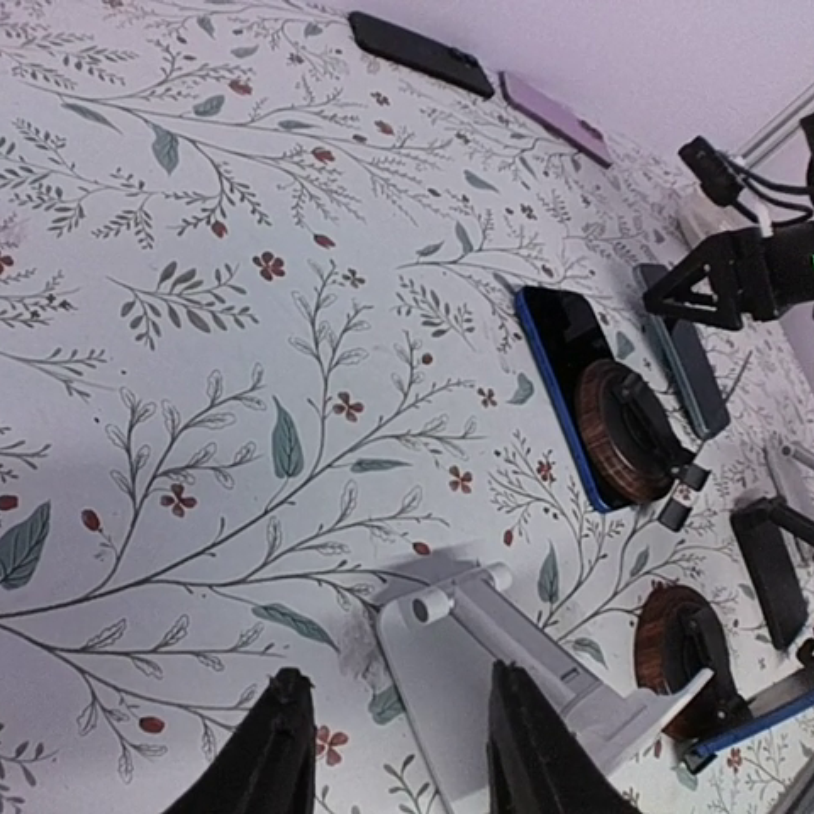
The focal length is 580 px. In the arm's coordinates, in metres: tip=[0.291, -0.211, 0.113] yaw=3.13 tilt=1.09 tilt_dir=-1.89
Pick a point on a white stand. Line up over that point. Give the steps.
White stand: pixel (445, 635)
Spot straight below the gripper: (241, 700)
Offset right in the image ≈ 0.078 m
Offset up in the image ≈ 0.030 m
Image right, in the arm's axes = (cos(yaw), sin(yaw)) = (cos(3.13), sin(3.13)) = (-1.000, 0.012)
Image up, in the arm's axes = (-sin(yaw), cos(yaw)) = (-0.012, -1.000)
Move = offset right × image right + offset up × image up = 0.078 × (-1.000, 0.012) + 0.030 × (-0.012, -1.000) = (-0.078, -0.029) m
New position = tip + move = (0.291, -0.211) + (-0.078, -0.029) = (0.213, -0.240) m
Length of the move = √((-0.078)² + (-0.029)²) = 0.083 m
Lined up before moving (within 0.02 m)? 0.083 ≥ 0.02, so no
